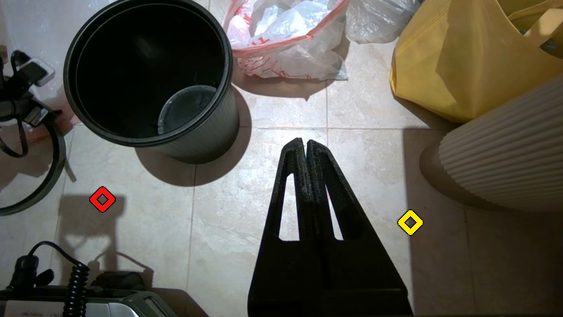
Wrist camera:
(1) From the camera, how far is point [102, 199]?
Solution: 67.5 cm.
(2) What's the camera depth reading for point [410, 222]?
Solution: 65.3 cm.
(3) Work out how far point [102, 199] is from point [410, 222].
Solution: 71.2 cm.
